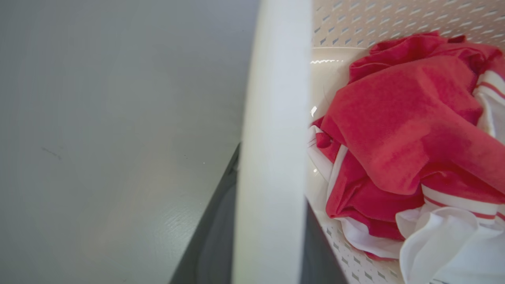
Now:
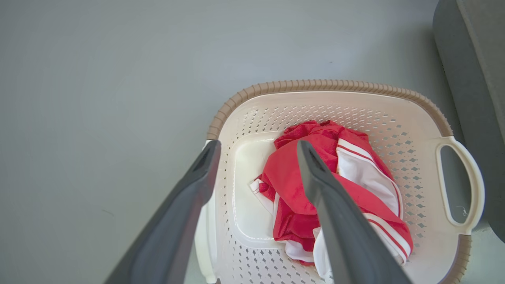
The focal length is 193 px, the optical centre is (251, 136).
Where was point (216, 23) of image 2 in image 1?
out of view
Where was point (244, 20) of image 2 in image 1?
out of view
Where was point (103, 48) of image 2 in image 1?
out of view
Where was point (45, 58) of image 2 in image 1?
out of view
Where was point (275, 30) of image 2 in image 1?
out of view
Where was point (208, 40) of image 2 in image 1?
out of view
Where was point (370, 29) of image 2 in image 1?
out of view
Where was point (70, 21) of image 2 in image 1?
out of view
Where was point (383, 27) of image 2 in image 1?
out of view
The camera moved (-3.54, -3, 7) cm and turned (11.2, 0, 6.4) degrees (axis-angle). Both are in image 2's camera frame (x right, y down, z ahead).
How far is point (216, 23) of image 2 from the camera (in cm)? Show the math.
Same point in image 1: out of view, so can't triangulate
Estimated depth ≈ 34.0 cm
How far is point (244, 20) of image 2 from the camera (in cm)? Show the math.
Same point in image 1: out of view, so can't triangulate
Estimated depth ≈ 35.1 cm
